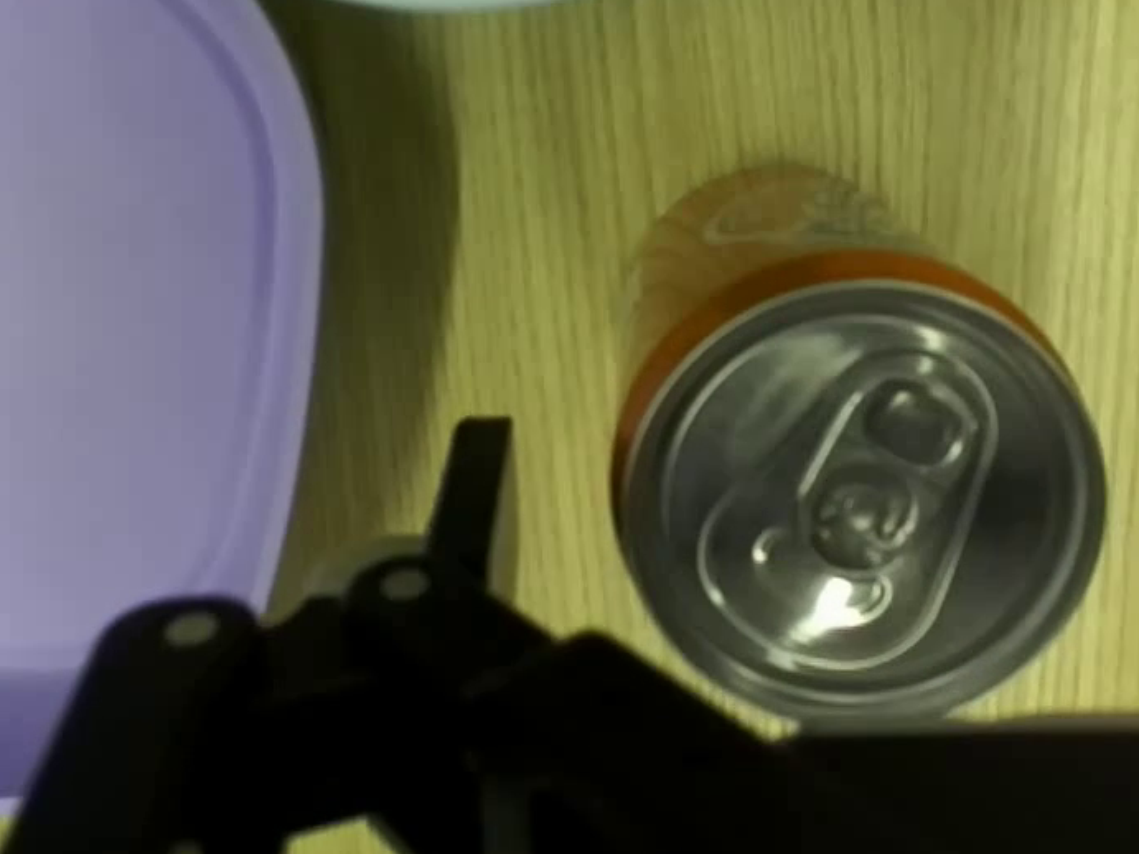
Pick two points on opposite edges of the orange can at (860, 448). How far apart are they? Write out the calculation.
Real size ≈ 6.0 cm
Edge pixels: (618, 424), (1102, 472)
Size in the image = √((1102 − 618)² + (472 − 424)²) = 486 px
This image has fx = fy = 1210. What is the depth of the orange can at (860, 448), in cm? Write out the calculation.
Distance = focal length × real size ÷ size in the image = 1210 × 6.0 ÷ 486 = 14.9 cm
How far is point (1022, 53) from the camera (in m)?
0.224
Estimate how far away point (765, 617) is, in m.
0.154
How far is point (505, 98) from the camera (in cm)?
23.0
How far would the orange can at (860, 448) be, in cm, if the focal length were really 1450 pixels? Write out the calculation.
Distance = focal length × real size ÷ size in the image = 1450 × 6.0 ÷ 486 = 17.9 cm
